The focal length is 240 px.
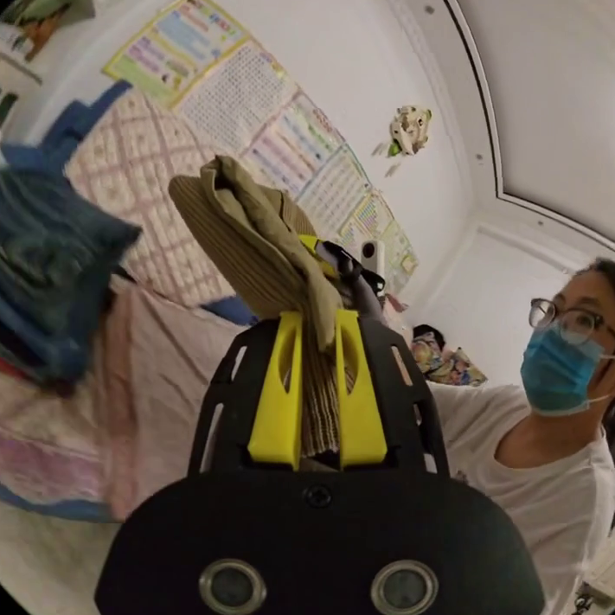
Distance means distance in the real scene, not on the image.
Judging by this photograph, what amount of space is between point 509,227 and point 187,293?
26.266 feet

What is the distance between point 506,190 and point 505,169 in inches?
30.68

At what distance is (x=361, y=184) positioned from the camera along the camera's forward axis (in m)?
3.673

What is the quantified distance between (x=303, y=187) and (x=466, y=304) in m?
5.364

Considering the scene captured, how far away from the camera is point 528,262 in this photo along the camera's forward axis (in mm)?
4976

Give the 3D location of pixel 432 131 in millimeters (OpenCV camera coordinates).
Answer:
(2501, -3621, 3773)

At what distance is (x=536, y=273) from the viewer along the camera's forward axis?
187.62 inches

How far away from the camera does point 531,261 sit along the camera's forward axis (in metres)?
4.932

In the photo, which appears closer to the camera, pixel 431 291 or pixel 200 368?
pixel 200 368

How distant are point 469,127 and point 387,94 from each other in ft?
8.267

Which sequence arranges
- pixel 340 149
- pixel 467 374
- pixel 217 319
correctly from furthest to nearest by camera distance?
pixel 467 374
pixel 340 149
pixel 217 319

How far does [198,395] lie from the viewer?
3.602 ft

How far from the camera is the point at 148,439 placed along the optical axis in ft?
2.322

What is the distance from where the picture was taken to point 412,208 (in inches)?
181.09

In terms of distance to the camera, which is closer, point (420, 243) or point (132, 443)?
point (132, 443)

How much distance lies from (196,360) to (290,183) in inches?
105.50

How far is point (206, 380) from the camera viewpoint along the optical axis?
49.02 inches

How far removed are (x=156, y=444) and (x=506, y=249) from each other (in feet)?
26.873

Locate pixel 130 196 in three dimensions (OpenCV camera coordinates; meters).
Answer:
(-1.291, -0.794, 1.387)

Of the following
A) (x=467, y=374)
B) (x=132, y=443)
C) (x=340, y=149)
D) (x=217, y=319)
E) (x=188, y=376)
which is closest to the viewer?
(x=132, y=443)

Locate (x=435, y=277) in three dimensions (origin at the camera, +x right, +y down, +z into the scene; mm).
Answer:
(3705, -888, 6423)

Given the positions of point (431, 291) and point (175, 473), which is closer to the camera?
point (175, 473)

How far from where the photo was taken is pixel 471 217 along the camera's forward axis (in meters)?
6.150
